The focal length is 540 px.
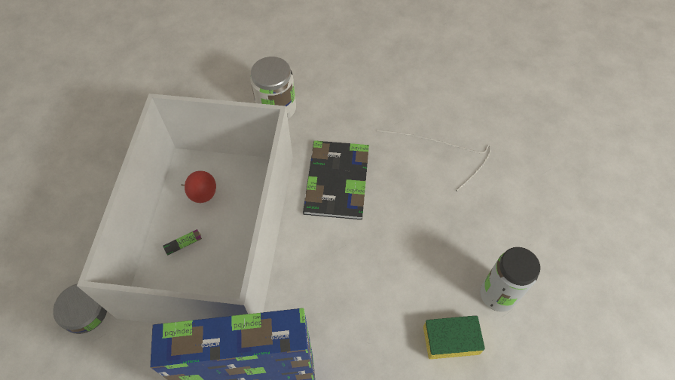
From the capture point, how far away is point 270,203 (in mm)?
942

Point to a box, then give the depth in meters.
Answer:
[235, 347], 0.672 meters

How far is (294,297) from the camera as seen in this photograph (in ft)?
3.266

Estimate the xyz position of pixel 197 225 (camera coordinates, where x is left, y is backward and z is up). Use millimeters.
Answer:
(274, -1067, -69)

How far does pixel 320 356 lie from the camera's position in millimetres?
943

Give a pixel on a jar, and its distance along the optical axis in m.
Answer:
(510, 279), 0.861 m

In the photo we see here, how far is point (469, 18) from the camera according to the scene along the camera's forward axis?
1.353 m

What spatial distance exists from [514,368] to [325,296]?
0.351 meters

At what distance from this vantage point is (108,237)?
0.896 metres

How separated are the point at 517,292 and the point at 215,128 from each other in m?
0.636

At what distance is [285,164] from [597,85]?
0.744m

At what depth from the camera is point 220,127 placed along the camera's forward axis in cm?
107.2

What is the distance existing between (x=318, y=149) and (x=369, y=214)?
0.181 m

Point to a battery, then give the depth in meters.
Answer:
[182, 242], 1.027 meters

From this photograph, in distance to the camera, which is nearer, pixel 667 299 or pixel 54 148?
pixel 667 299

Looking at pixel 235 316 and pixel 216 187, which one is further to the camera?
pixel 216 187

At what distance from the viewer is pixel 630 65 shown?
127.3 centimetres

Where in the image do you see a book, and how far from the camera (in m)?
(337, 180), 1.105 m

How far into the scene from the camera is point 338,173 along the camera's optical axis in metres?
1.113

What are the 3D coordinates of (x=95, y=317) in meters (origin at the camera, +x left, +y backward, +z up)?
(0.422, -0.946, -0.222)

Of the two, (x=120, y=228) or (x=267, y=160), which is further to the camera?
(x=267, y=160)
